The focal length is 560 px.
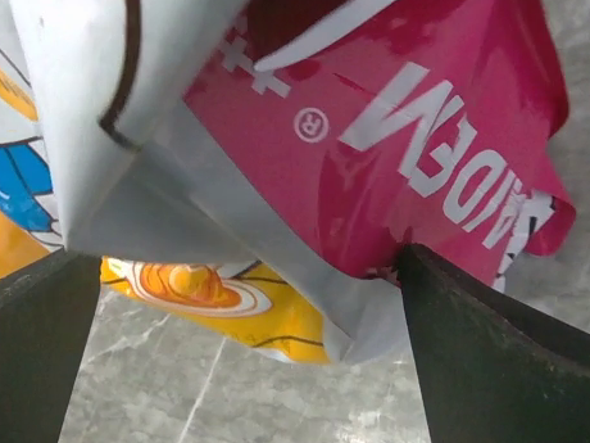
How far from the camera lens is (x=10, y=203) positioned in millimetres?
198

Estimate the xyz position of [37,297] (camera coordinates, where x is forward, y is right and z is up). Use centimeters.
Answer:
(11.0, -5.2, -1.5)

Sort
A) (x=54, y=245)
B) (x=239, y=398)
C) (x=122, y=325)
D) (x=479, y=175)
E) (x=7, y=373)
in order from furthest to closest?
1. (x=122, y=325)
2. (x=239, y=398)
3. (x=54, y=245)
4. (x=479, y=175)
5. (x=7, y=373)

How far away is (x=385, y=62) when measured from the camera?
0.109 m

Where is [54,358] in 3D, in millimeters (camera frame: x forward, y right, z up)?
(119, -52, -30)

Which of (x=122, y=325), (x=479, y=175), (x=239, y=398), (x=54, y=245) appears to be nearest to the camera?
(x=479, y=175)

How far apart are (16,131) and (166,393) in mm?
223

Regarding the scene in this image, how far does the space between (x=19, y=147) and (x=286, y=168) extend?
0.114 m

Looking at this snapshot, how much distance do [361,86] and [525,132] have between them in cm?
6.2

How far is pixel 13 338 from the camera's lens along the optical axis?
0.327ft

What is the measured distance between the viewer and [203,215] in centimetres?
10.6

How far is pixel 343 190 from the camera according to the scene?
0.114 m

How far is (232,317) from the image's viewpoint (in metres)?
0.175

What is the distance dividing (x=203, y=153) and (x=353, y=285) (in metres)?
0.054

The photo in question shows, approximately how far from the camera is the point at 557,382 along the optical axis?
71 millimetres

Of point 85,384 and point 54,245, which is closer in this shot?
point 54,245

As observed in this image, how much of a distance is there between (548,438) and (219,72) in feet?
0.231

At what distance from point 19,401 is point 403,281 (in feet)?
0.297

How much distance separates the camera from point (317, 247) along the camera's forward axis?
0.381ft

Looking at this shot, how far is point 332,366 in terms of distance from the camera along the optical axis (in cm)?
28.5

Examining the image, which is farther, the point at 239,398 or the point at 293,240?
the point at 239,398

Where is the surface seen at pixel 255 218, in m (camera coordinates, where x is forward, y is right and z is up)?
(0.105, -0.008, 0.001)

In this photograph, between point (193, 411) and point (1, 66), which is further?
point (193, 411)
